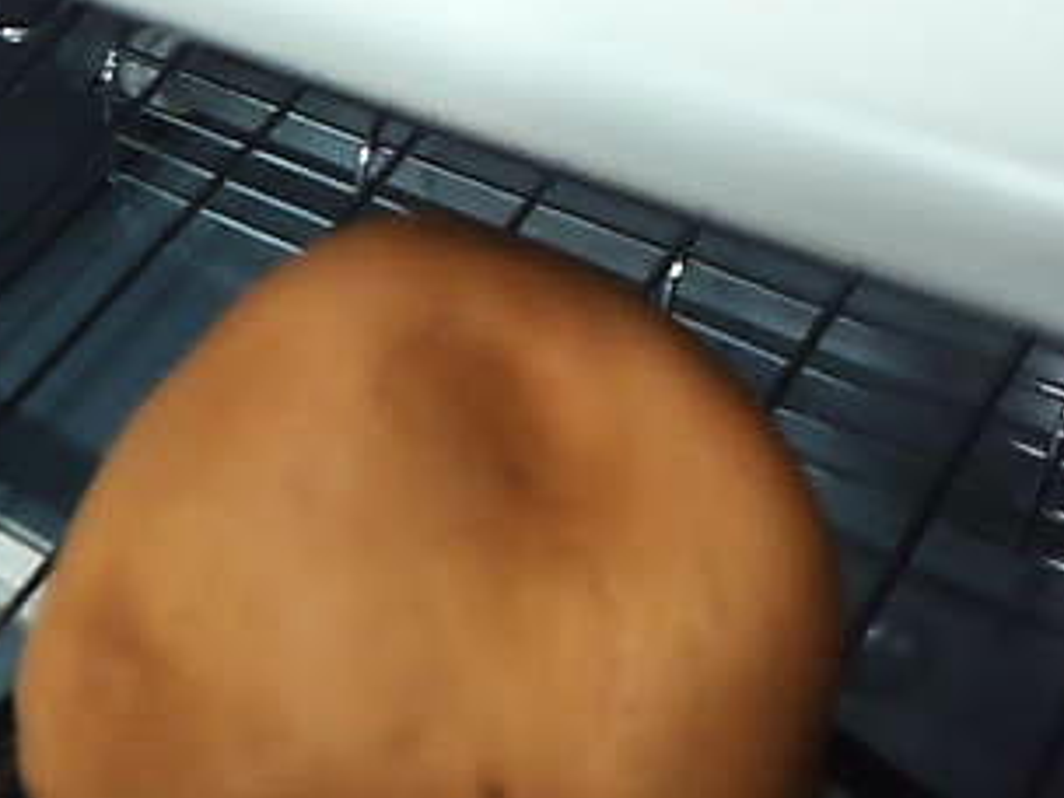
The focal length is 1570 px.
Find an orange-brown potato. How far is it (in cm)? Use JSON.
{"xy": [428, 677], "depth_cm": 9.5}
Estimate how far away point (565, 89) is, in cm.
6.7
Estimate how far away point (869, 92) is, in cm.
6.2
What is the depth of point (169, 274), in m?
0.325
